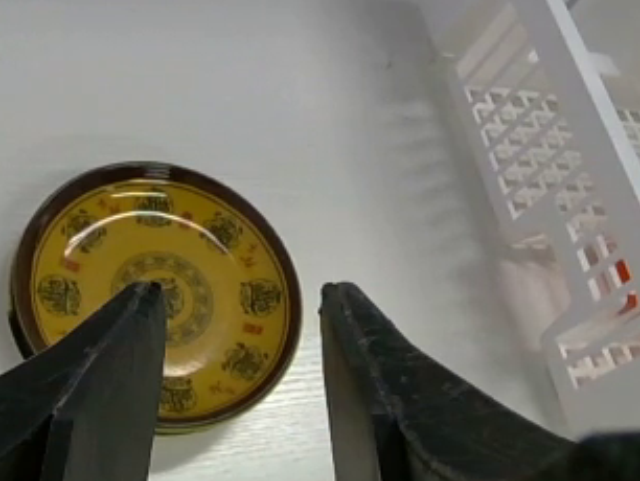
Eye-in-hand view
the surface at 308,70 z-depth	593 mm.
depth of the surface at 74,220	425 mm.
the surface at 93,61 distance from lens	509 mm.
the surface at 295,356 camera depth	474 mm.
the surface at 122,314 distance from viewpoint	122 mm.
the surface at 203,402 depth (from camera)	413 mm.
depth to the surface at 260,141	539 mm.
